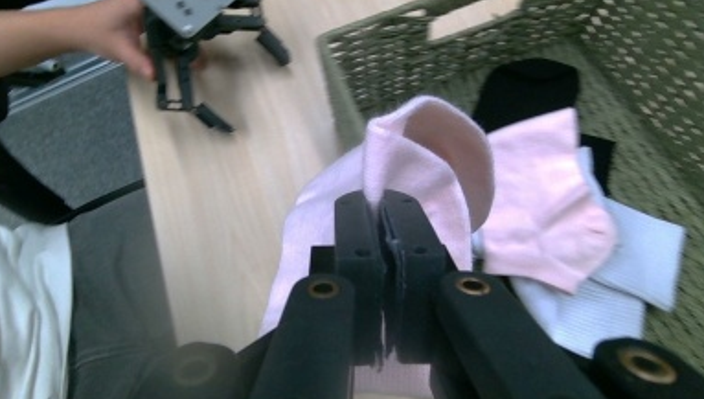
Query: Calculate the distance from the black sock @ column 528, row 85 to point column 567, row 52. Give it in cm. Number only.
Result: 6.4
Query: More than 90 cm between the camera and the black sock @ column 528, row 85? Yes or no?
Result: no
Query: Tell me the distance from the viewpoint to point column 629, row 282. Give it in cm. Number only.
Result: 29.7
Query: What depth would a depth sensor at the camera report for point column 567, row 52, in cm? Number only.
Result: 38.8
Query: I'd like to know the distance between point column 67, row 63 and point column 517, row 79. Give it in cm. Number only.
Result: 154.5
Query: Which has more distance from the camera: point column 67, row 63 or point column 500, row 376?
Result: point column 67, row 63
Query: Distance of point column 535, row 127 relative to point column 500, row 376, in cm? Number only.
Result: 29.7
